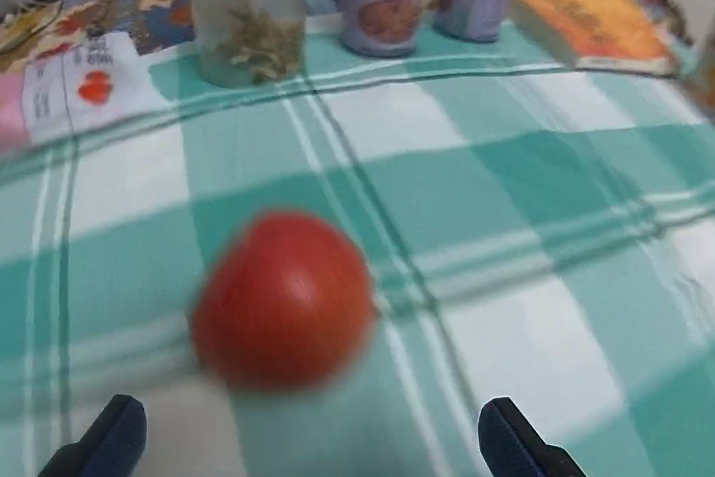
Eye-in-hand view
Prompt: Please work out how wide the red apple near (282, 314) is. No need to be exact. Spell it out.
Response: Fifty-four millimetres.

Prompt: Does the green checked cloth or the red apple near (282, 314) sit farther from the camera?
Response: The green checked cloth.

